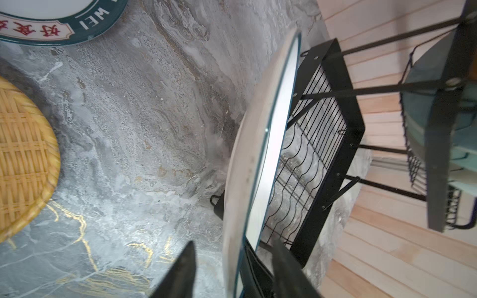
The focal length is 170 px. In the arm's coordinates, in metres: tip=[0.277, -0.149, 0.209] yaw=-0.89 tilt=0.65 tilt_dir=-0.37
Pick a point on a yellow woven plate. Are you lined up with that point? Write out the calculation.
Yellow woven plate: at (35, 143)
Going straight down, the gripper lands at: (159, 171)
Gap right in the picture ≈ -0.118 m
Gap up in the picture ≈ 0.049 m
Picture right, in the arm's axes = (cos(yaw), sin(yaw)) = (cos(-0.89), sin(-0.89)) = (0.629, -0.777)
Picture up, in the arm's axes = (-sin(yaw), cos(yaw)) = (0.777, 0.629)
Move = gap right · picture right + gap up · picture up = -0.118 · (0.629, -0.777) + 0.049 · (0.777, 0.629) = (-0.036, 0.123) m
Goal = tip + move = (0.277, -0.149) + (-0.036, 0.123) = (0.241, -0.026) m
Distance to move = √((-0.036)² + 0.123²) = 0.128 m
Lined up (within 0.02 m)? 0.128 ≥ 0.02, so no
